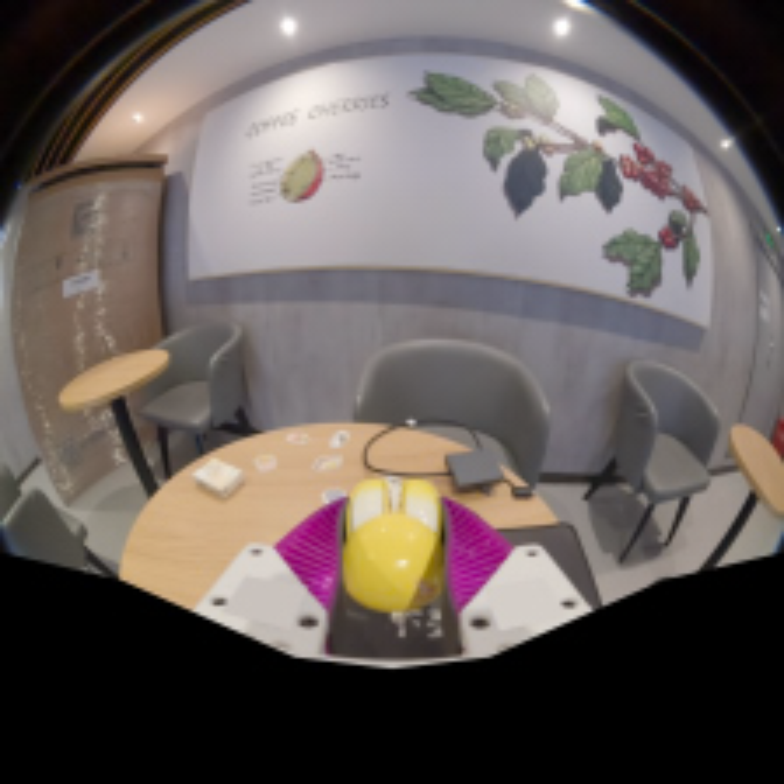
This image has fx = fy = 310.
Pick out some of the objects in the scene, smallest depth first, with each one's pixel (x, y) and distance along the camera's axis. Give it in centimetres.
1. round wooden table: [180, 544]; 25.8 cm
2. white tissue pack: [218, 477]; 35.7 cm
3. black external drive: [477, 470]; 37.7 cm
4. gray chair: [481, 386]; 112.3 cm
5. gray chair: [201, 390]; 148.1 cm

